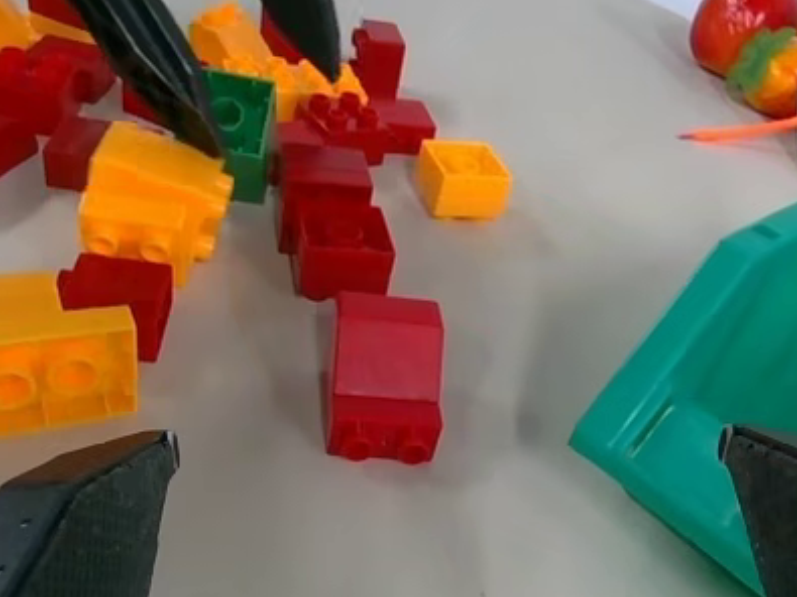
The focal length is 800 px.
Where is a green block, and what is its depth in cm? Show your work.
Pixel: (241, 99)
Opposite edges: (238, 74), (259, 202)
Size in the image = √((259 − 238)² + (202 − 74)²) = 130 px
Real size ≈ 4.5 cm
Depth = focal length × real size / size in the image = 800 × 4.5 / 130 = 27.7 cm
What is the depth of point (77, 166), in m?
0.276
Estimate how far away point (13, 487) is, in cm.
7.5
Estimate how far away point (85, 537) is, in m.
0.075
